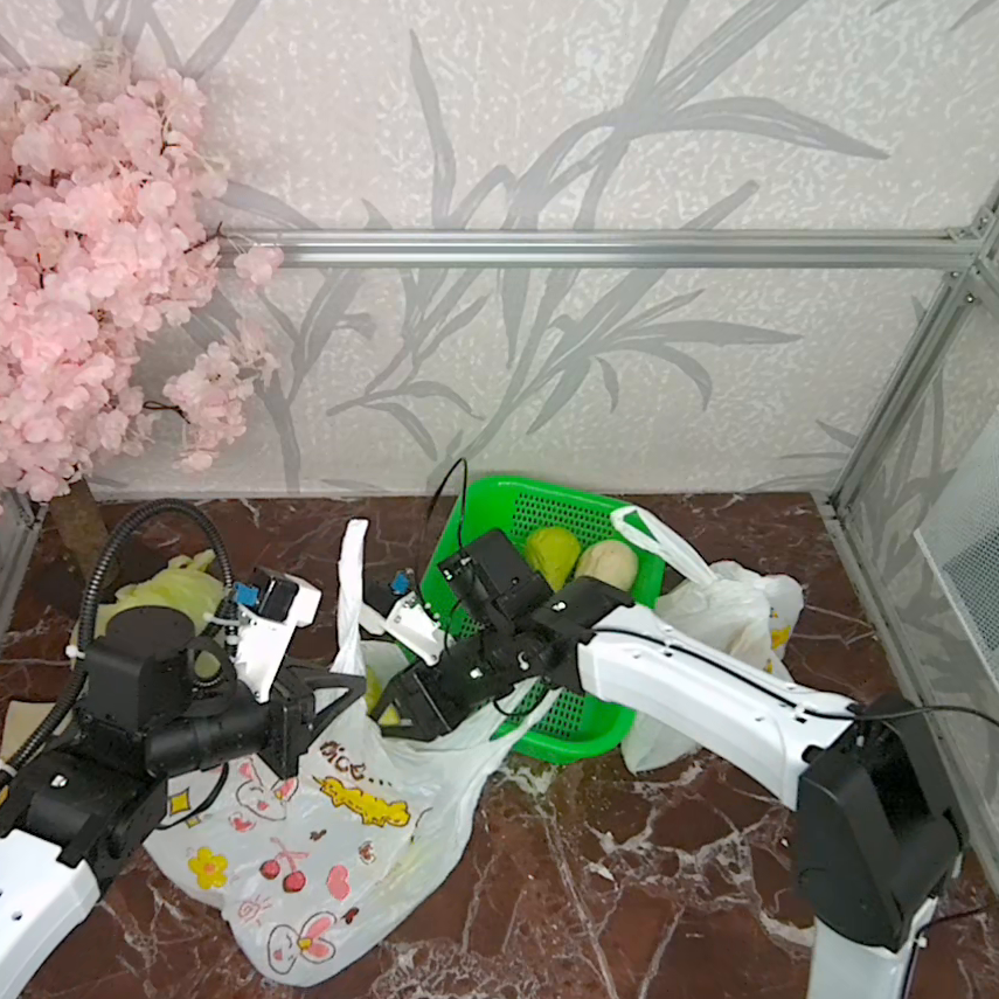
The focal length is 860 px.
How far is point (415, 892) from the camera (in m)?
0.823
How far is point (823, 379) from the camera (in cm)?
113.2
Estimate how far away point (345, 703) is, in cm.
68.9
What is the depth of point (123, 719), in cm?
54.6
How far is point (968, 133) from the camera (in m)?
0.885
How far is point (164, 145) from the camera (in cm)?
75.2
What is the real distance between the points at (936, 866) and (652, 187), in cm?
73.1
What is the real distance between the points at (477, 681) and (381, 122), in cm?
57.9
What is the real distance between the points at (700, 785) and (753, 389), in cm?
53.6
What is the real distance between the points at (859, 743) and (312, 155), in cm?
76.3
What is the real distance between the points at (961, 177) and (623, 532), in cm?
52.9
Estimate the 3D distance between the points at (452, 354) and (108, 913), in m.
0.758
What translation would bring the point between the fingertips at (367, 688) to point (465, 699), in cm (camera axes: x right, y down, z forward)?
8.4, 1.6, 5.0
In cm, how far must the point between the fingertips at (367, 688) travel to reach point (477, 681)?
10.0
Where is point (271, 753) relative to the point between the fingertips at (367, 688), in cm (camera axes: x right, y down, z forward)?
-6.8, 3.8, -6.9
